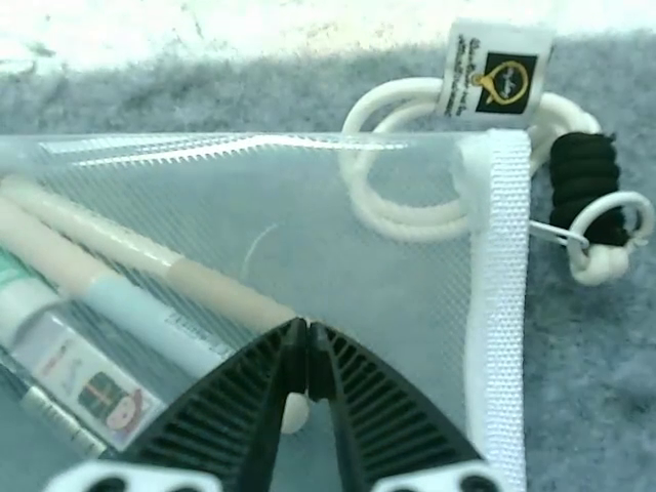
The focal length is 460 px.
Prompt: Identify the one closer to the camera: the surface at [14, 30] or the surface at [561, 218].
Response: The surface at [561, 218]

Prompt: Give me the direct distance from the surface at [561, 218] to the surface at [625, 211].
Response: 0.020 m

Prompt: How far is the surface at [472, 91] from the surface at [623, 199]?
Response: 0.057 m

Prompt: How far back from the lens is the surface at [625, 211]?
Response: 0.144 m

